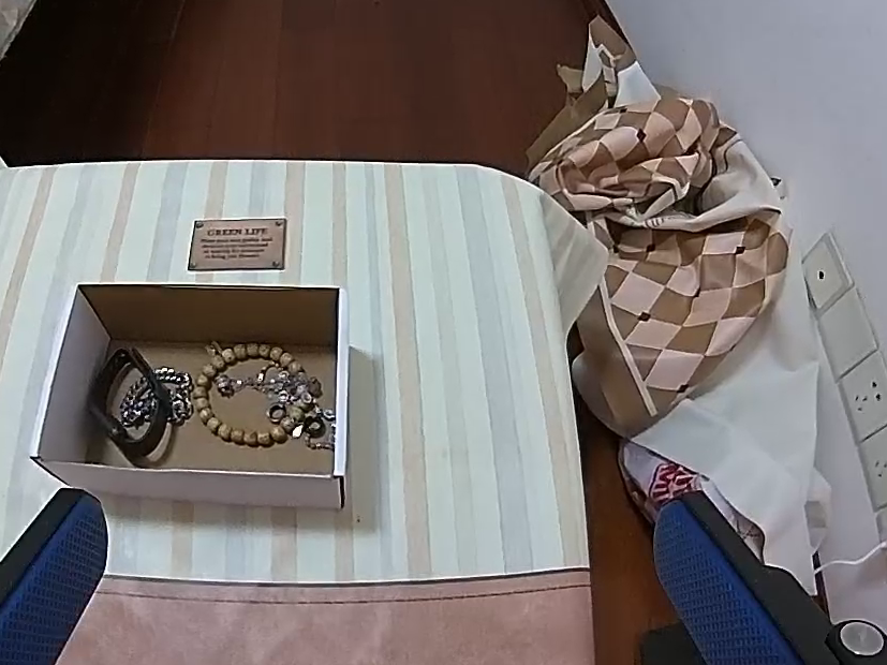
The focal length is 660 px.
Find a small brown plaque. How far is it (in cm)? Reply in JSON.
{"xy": [250, 242], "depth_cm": 50.8}
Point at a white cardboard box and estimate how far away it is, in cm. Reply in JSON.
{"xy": [166, 320], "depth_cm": 43.1}
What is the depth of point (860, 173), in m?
0.640
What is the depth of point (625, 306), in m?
0.801
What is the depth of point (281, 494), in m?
0.371
